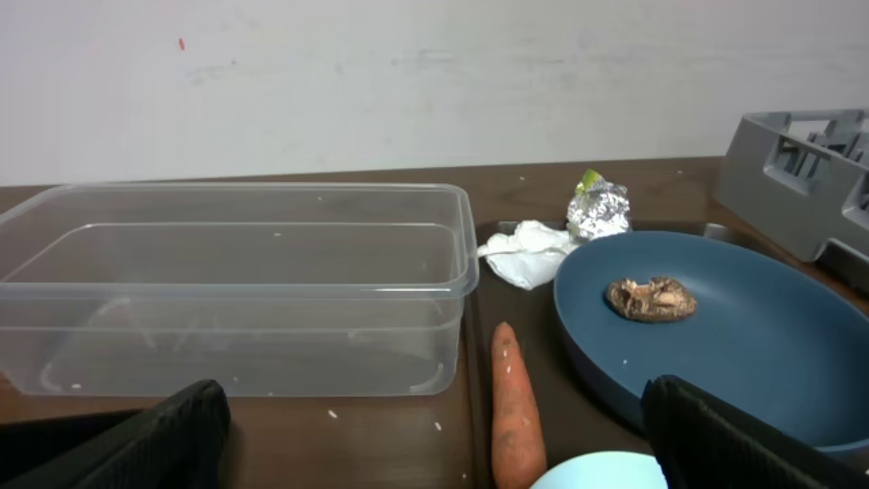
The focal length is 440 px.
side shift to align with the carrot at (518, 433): 0.043 m to the right
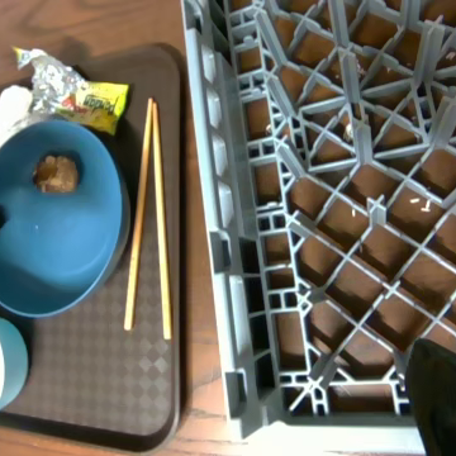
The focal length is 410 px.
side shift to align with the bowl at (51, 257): 0.167 m to the left
